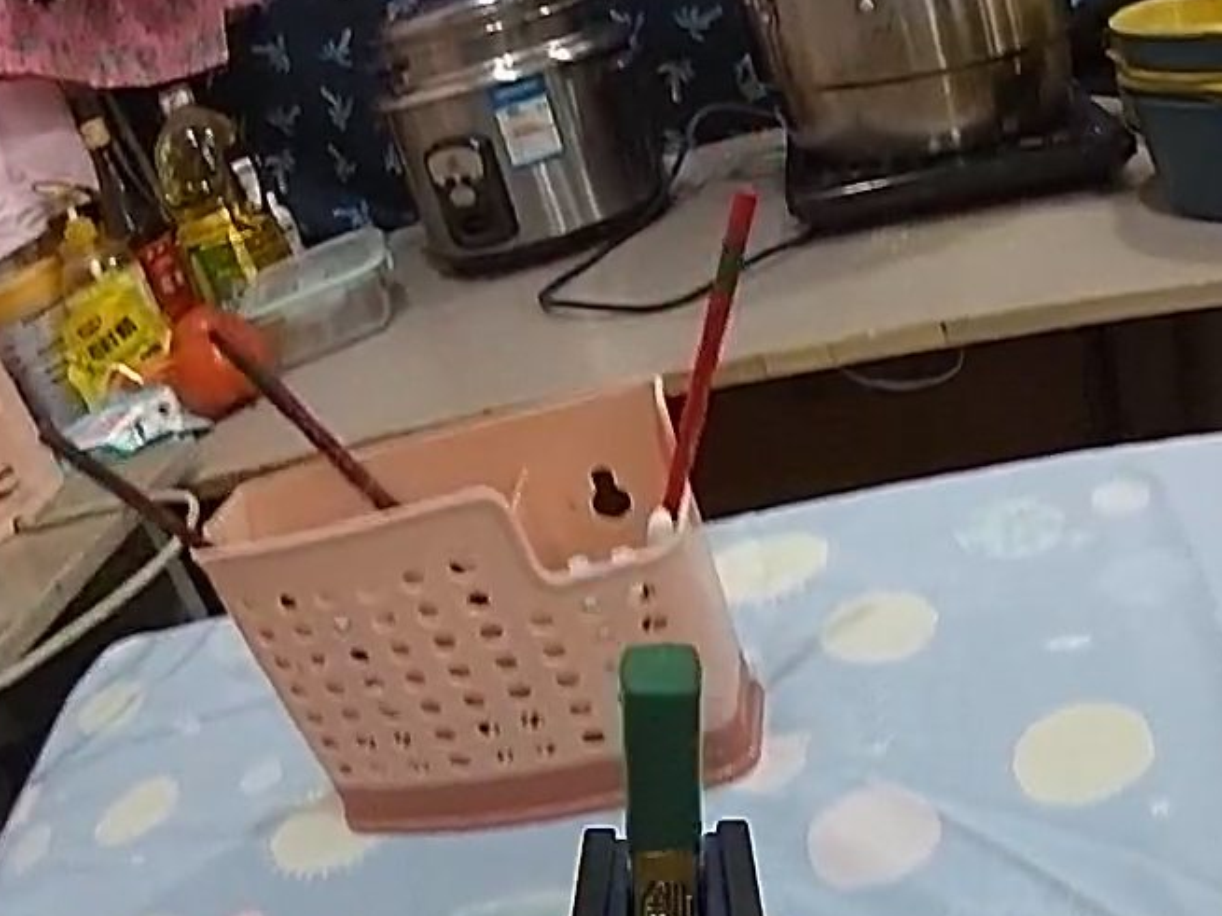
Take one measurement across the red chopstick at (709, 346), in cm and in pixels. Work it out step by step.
Real size ≈ 12.1 cm
Edges: (666, 518), (749, 188)
Size in the image = √((749 - 666)² + (518 - 188)²) = 340 px
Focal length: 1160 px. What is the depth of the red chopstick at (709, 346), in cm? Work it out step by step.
Depth = focal length × real size / size in the image = 1160 × 12.1 / 340 = 41.3 cm
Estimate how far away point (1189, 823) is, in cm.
35.1
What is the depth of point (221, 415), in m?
0.940
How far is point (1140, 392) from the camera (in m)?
0.812
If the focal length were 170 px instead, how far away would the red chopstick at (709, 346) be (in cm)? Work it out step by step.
Depth = focal length × real size / size in the image = 170 × 12.1 / 340 = 6.0 cm
